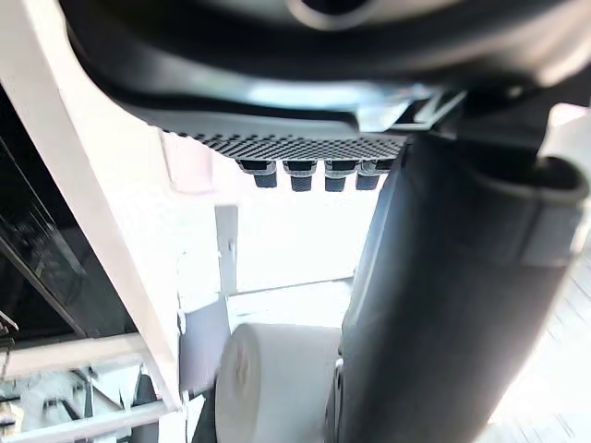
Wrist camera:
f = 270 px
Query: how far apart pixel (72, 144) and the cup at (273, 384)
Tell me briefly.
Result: The distance is about 29.6 centimeters.
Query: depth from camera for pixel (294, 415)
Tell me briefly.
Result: 11.0 centimeters.
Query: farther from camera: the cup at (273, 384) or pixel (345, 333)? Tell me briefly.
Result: I think the cup at (273, 384).
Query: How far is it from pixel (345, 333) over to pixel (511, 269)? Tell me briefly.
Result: Around 4.7 centimeters, point to point.
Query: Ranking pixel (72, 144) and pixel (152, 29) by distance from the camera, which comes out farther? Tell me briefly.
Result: Pixel (72, 144) is further away.
